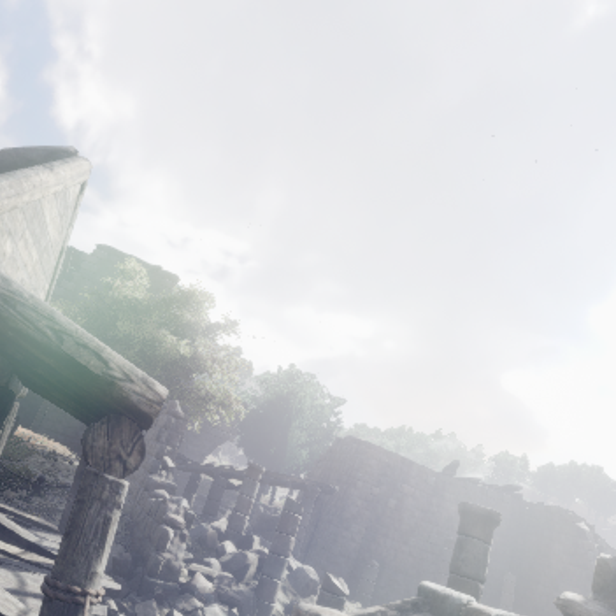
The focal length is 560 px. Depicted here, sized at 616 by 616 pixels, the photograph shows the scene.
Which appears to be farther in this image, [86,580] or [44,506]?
[44,506]

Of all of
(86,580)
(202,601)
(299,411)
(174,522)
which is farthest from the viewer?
(299,411)

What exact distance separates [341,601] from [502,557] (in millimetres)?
20803

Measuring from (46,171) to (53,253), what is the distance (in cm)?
279

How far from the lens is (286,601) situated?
14832 mm

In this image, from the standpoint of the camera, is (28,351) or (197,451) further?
(197,451)

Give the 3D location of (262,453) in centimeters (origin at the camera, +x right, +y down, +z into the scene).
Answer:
(-305, 1021, 3901)

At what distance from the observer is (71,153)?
9.84 meters

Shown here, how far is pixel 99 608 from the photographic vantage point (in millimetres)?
7760

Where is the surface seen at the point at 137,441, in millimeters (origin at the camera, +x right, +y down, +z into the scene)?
(-1626, 1302, 5492)

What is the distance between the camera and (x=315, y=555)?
81.1 feet

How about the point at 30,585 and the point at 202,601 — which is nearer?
the point at 30,585

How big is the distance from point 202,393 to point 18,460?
6054 millimetres

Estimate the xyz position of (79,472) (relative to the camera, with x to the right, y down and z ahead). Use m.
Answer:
(-5.10, 3.75, 12.88)

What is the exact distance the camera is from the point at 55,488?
15.5 meters

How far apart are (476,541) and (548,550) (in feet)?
73.7

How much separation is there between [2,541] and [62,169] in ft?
20.9

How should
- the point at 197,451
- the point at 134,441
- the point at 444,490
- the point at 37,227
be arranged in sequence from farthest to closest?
the point at 197,451
the point at 444,490
the point at 37,227
the point at 134,441

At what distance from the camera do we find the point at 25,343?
207 inches

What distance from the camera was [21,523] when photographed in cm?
1195

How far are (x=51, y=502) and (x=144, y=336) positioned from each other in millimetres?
5886

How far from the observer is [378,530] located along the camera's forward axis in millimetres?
25092

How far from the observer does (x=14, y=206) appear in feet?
22.9
